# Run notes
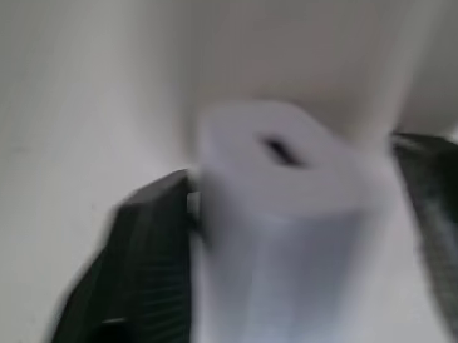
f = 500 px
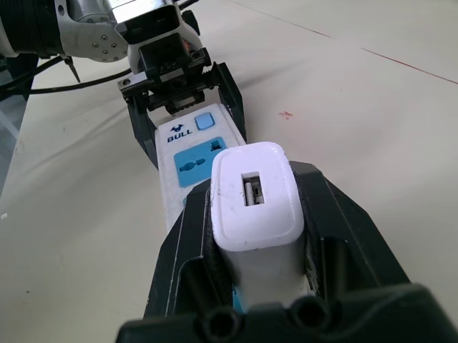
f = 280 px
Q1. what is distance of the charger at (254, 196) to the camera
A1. 7.6 centimeters

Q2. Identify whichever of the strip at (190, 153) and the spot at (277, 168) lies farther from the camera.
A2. the strip at (190, 153)

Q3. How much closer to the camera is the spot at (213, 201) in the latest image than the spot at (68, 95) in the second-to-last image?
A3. 2.2 centimeters

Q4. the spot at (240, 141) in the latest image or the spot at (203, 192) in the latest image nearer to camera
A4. the spot at (203, 192) in the latest image

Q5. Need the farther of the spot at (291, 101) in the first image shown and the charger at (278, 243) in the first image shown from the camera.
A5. the spot at (291, 101) in the first image shown

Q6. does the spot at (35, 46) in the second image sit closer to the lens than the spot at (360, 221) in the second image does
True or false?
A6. false

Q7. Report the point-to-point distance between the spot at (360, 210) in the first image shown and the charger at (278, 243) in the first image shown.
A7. 1.4 centimeters

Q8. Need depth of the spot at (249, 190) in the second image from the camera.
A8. 7.7 centimeters

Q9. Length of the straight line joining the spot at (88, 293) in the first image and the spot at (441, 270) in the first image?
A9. 5.5 centimeters

